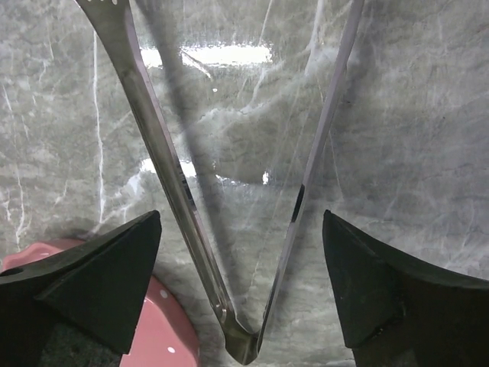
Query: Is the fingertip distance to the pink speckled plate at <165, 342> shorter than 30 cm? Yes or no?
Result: yes
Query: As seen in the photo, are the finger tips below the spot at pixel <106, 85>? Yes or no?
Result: yes
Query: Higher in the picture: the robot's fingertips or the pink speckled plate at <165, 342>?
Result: the robot's fingertips
